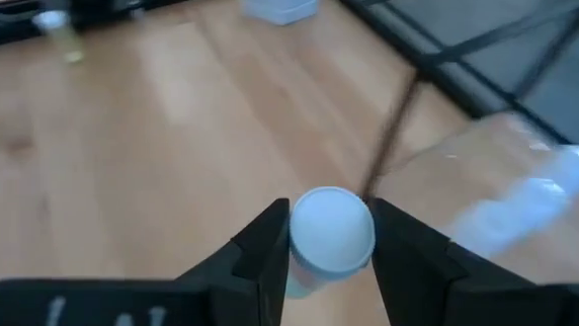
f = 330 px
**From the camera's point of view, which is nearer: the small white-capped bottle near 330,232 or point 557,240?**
The small white-capped bottle near 330,232

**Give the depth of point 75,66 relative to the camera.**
44.4 centimeters

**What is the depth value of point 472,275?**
6.3 centimeters

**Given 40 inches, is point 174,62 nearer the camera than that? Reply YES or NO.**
YES

